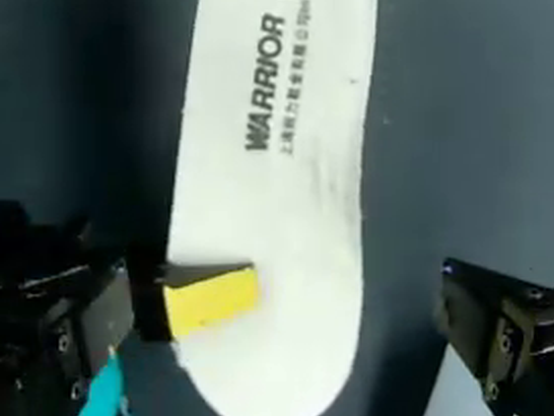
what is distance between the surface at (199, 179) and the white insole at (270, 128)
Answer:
Approx. 3.3cm.
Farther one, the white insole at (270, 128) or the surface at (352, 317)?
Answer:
The surface at (352, 317).
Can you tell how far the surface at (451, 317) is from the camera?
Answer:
Approx. 10.3cm.
